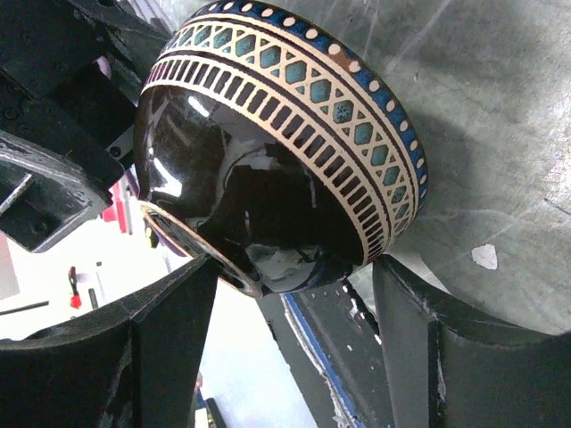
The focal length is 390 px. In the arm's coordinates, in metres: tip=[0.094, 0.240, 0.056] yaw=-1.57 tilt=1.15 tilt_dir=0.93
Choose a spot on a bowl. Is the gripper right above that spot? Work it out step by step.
Bowl: pixel (280, 162)
Spot straight below the gripper: (390, 240)
Offset right in the image ≈ 0.031 m (measured parallel to the ground, though from here the point appears left of the landing spot)
Offset up in the image ≈ 0.044 m
Image right, in the arm's axes = (cos(yaw), sin(yaw)) = (cos(-1.57), sin(-1.57)) = (0.001, -1.000)
Image up, in the arm's axes = (-sin(yaw), cos(yaw)) = (1.000, 0.001)
Move = offset right · image right + offset up · image up = 0.031 · (0.001, -1.000) + 0.044 · (1.000, 0.001) = (0.044, -0.031) m
Target = tip + move = (0.094, 0.240) + (0.044, -0.031) = (0.138, 0.209) m
Distance to move = √(0.044² + (-0.031)²) = 0.054 m
Lined up (within 0.02 m)? 0.054 ≥ 0.02, so no
